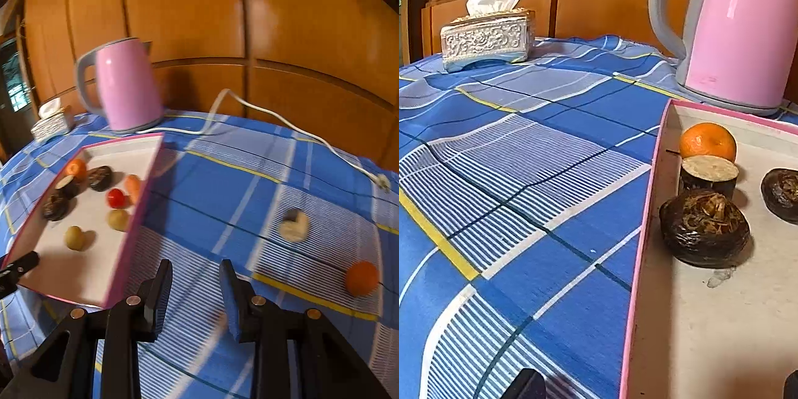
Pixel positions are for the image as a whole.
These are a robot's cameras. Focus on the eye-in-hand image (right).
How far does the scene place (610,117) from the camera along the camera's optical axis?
13.09 inches

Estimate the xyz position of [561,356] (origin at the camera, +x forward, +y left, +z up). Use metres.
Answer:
(0.123, 0.017, -0.062)

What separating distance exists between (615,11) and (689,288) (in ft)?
2.242

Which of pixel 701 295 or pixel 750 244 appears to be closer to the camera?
pixel 701 295

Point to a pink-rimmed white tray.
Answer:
(652,206)

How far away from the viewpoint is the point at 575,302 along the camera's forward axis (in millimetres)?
144

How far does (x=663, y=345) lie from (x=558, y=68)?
0.479 meters

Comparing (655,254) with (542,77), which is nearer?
(655,254)

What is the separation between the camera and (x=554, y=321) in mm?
136

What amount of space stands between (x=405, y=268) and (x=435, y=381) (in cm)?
7.0

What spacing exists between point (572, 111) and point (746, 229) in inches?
9.51

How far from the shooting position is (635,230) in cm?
18.6

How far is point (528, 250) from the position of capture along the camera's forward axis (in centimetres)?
17.2

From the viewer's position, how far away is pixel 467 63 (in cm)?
56.2

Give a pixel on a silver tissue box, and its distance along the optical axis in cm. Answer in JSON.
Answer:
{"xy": [487, 40], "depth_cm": 54.1}

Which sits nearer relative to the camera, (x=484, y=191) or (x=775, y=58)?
(x=484, y=191)

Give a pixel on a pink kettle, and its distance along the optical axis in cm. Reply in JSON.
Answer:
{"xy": [736, 13], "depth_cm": 31.1}

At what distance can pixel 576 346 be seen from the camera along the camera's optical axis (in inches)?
4.98

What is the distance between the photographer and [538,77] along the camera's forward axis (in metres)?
0.468

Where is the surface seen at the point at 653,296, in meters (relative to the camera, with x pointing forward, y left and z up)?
(0.147, -0.025, -0.045)
